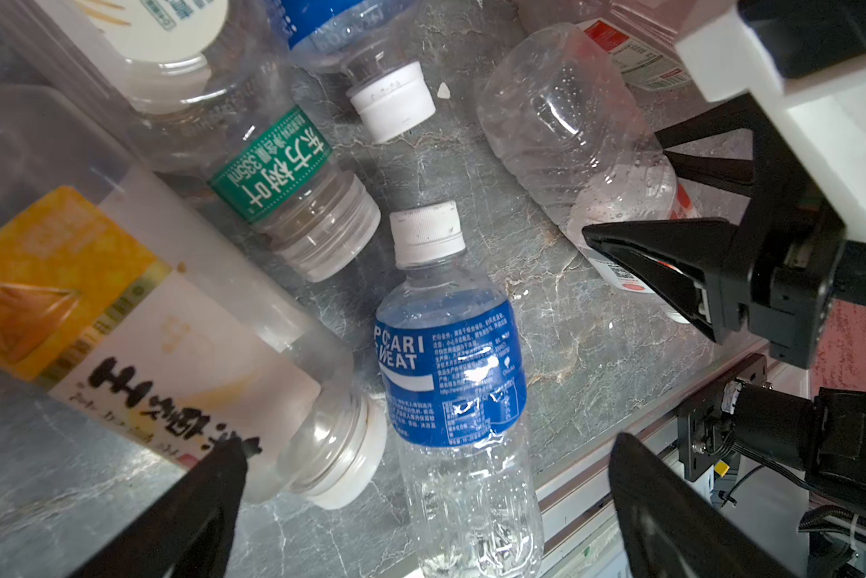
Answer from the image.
> If the image were rotated by 180 degrees, would the white-labelled bottle at <61, 265> lie to the left or right of the blue-labelled bottle at <448, 347>?
right
> If a scanner bar swept this photo starting at its right side, which would it pass over later, the white-labelled bottle at <61, 265> or the blue-labelled bottle at <448, 347>?
the white-labelled bottle
> Compared with the white-labelled bottle at <61, 265>, does the blue-labelled bottle at <448, 347> need the focus ring turned more toward minimum focus?
no
> If a lamp at the camera lit two equally pale objects, which would get less light, the white-labelled bottle at <61, 265> or the blue-labelled bottle at <448, 347>?
the blue-labelled bottle
